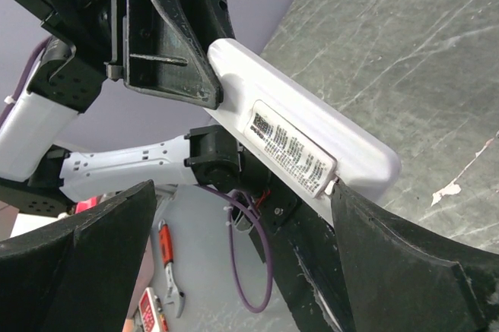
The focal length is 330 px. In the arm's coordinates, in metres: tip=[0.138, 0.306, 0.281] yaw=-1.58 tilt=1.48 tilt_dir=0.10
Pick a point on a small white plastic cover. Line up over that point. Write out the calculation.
Small white plastic cover: pixel (357, 160)
Spot straight below the gripper: (483, 269)
Error right in the image ≈ 0.038 m (measured in the arm's xy plane; from this camera angle, the point appears left of the landing spot)
Error up in the image ≈ 0.010 m
Image right, in the arm's axes = (cos(yaw), sin(yaw)) = (cos(-1.58), sin(-1.58)) = (-0.009, -1.000)
Image up, in the arm's axes = (-sin(yaw), cos(yaw)) = (1.000, -0.009)
Move = error right · image right + error up · image up = 0.038 · (-0.009, -1.000) + 0.010 · (1.000, -0.009) = (0.010, -0.038) m
Goal = tip + move = (0.138, 0.306) + (0.010, -0.038) = (0.148, 0.268) m
Length of the move = √(0.010² + (-0.038)²) = 0.039 m
Lined up before the move (within 0.02 m)? 0.039 ≥ 0.02, so no
